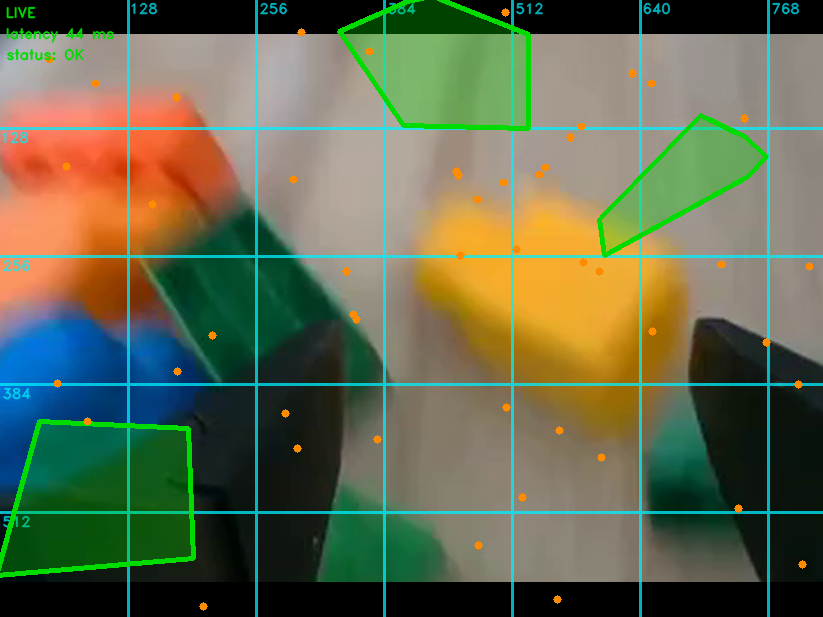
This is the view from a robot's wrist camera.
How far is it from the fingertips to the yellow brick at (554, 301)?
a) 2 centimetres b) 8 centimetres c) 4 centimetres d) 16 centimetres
c)

